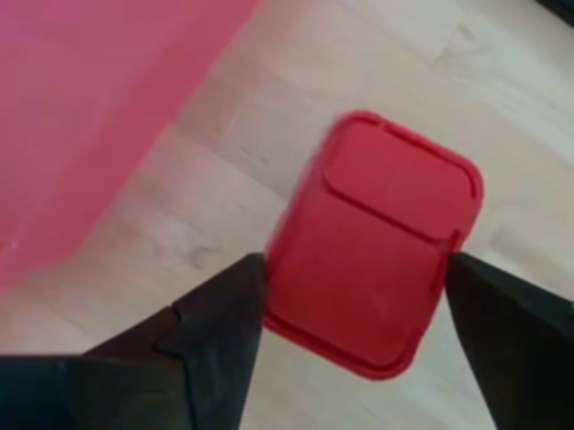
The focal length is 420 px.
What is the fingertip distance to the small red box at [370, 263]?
Roughly 0.4 cm.

